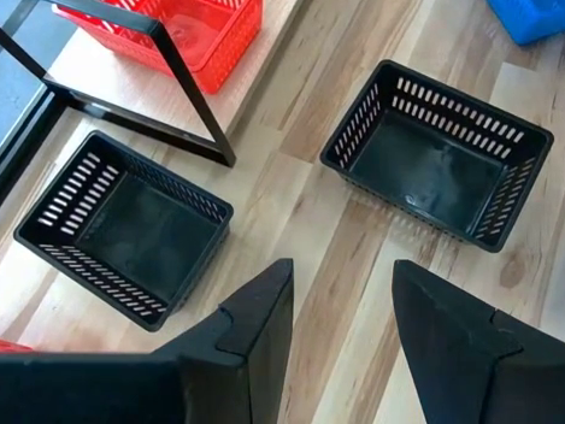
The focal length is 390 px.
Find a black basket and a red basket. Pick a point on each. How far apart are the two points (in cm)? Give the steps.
Black basket: at (445, 154), depth ≈ 37.3 cm
Red basket: at (211, 18), depth ≈ 40.2 cm
Difference in the image plane ≈ 27.4 cm
Depth difference = 40.2 − 37.3 = 2.9 cm
Straight-line distance = √(difference in the image plane² + depth difference²) = √(27.4² + 2.9²) = 27.6 cm
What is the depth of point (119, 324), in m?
0.350
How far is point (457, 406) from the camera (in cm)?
7.0
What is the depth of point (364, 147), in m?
0.381
